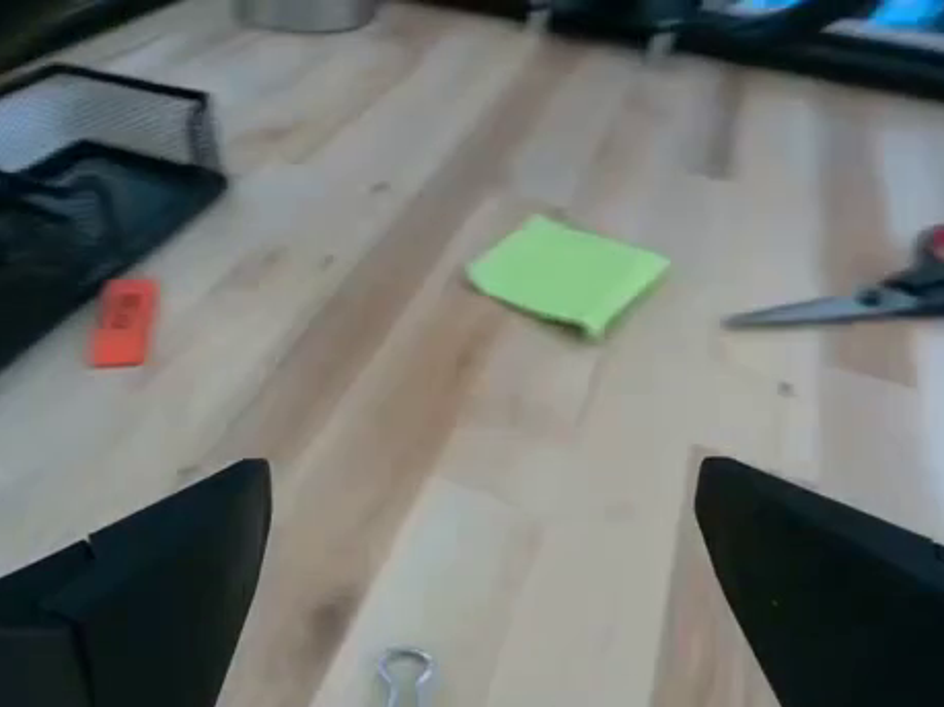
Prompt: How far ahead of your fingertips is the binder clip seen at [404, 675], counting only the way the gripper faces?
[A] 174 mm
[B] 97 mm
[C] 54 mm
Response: C

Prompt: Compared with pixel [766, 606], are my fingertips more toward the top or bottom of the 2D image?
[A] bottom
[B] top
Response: B

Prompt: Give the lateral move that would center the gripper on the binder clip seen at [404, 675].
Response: left by 17 mm

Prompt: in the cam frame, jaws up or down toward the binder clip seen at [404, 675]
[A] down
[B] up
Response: A

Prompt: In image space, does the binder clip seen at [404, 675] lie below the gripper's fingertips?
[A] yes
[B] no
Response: A

